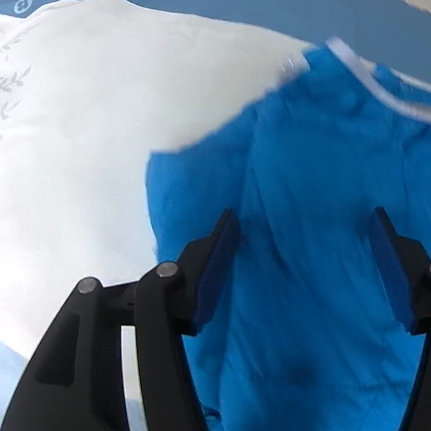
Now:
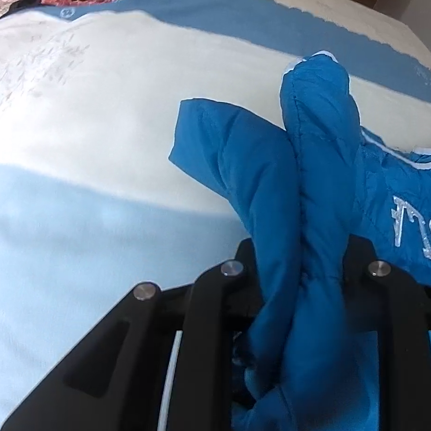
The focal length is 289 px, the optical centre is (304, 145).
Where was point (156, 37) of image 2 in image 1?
[130, 38]
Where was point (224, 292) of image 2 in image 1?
on the gripper
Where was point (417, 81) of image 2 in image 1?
out of view
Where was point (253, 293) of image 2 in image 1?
on the gripper
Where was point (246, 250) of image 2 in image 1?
on the gripper
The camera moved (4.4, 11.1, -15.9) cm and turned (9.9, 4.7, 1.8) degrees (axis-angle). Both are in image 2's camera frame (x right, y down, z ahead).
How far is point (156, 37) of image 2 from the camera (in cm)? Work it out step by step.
Match in image 1: (130, 38)
Lens distortion: too large to triangulate
Estimated depth ≈ 38.2 cm
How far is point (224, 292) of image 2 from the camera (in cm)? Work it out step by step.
Match in image 1: it moves with the camera, so can't triangulate
Estimated depth ≈ 7.2 cm
